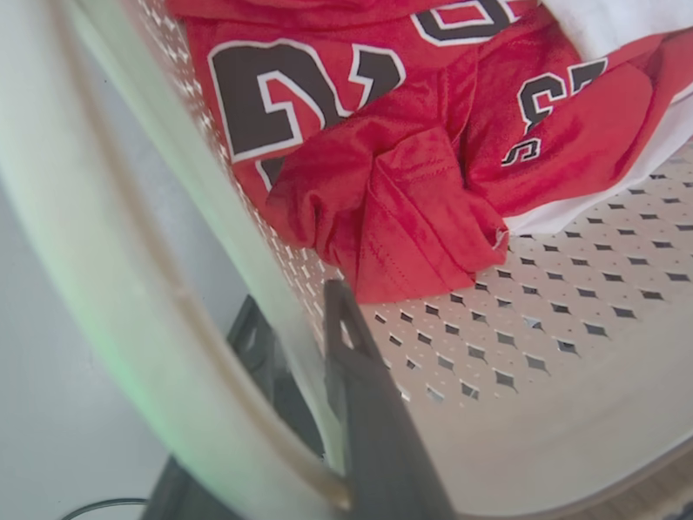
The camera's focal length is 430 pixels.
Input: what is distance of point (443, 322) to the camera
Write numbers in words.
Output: twenty-two centimetres
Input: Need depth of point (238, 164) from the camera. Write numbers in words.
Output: eighteen centimetres
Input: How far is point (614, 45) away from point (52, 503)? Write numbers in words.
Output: sixty-nine centimetres
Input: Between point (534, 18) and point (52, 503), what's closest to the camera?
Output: point (534, 18)
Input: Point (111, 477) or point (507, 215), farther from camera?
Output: point (111, 477)
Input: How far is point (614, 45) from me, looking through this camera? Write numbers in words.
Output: twenty-two centimetres
